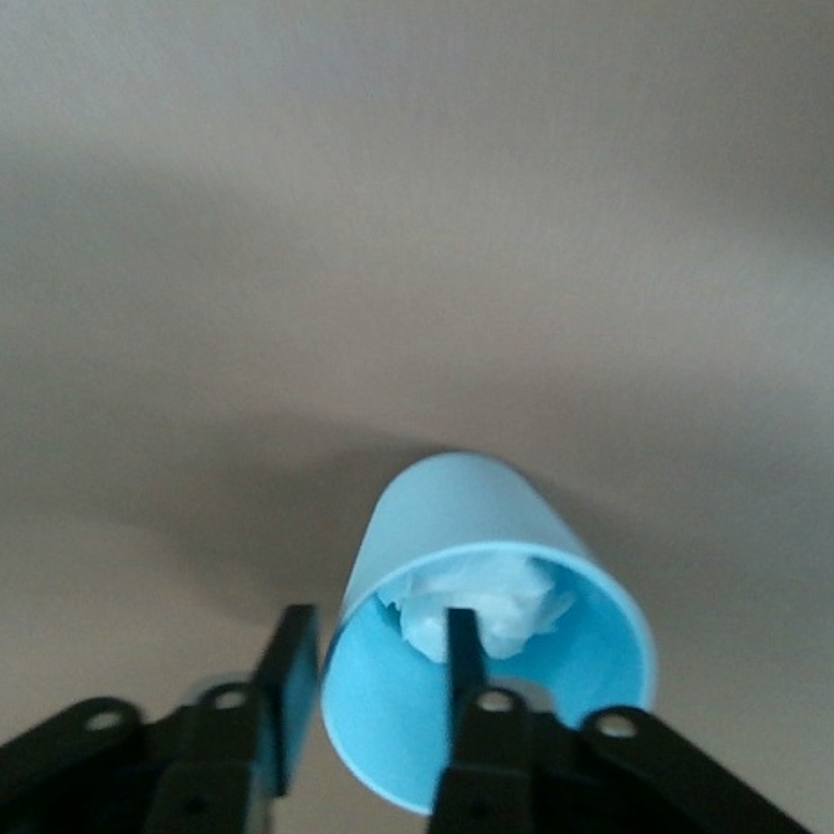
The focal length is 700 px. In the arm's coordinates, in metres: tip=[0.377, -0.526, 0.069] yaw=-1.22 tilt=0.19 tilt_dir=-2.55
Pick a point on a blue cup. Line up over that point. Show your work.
Blue cup: pixel (456, 505)
Where the gripper would land: (381, 593)
Offset right in the image ~ 0.020 m
Offset up in the image ~ 0.032 m
Image right, in the arm's axes = (cos(yaw), sin(yaw)) = (cos(-1.22), sin(-1.22)) = (0.344, -0.939)
Image up, in the arm's axes = (-sin(yaw), cos(yaw)) = (0.939, 0.344)
Move = offset right * image right + offset up * image up = 0.020 * (0.344, -0.939) + 0.032 * (0.939, 0.344) = (0.037, -0.008) m
Goal = tip + move = (0.377, -0.526) + (0.037, -0.008) = (0.414, -0.534) m
Length of the move = sqrt(0.037**2 + (-0.008)**2) = 0.038 m
Lined up before the move (within 0.02 m)? 0.038 >= 0.02, so no
